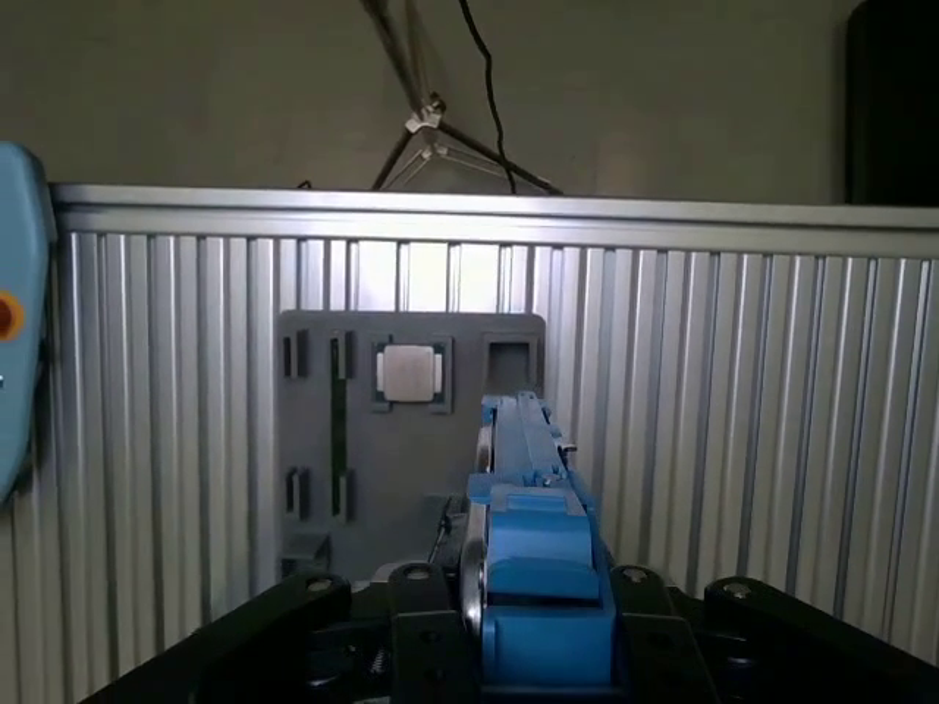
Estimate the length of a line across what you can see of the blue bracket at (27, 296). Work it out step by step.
Physical size ≈ 22.2 cm
Edges: (27, 151), (27, 452)
Apparent size = 452 - 151 = 301 px
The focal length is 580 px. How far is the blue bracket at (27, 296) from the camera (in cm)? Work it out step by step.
Distance = focal length × physical size / apparent size = 580 × 22.2 / 301 = 42.8 cm
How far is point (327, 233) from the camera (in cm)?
44.6
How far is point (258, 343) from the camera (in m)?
0.45
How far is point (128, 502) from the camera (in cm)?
46.5
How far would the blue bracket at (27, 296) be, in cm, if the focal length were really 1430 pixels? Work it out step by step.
Distance = focal length × physical size / apparent size = 1430 × 22.2 / 301 = 105.5 cm
